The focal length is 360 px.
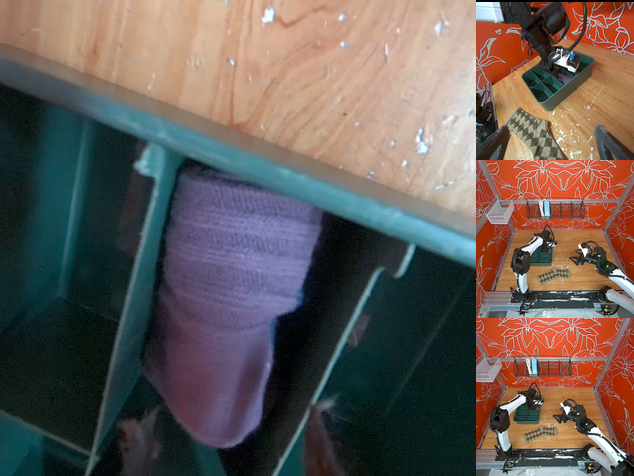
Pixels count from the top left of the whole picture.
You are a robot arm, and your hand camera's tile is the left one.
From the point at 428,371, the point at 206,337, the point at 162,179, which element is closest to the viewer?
the point at 162,179

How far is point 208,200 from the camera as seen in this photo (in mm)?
102

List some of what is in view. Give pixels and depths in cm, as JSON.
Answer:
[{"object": "rolled purple sock", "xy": [228, 300], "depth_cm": 10.9}]

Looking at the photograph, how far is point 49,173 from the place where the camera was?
0.148 metres

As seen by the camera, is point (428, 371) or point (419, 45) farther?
point (428, 371)

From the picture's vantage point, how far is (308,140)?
15.0 cm

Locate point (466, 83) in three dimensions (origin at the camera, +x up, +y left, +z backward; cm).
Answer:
(5.3, -8.4, -13.5)

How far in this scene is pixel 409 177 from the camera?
14.9 cm

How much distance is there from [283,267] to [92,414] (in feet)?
0.321

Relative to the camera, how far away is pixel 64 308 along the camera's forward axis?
0.187 metres

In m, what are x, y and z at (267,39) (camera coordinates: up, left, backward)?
(0.073, -0.011, -0.140)

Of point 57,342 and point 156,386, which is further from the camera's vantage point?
point 57,342

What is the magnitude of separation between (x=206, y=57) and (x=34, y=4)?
0.260ft

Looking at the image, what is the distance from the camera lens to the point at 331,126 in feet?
0.483

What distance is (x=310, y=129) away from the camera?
14.9 cm

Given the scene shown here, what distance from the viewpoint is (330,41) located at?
0.449 ft

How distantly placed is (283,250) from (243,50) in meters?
0.083
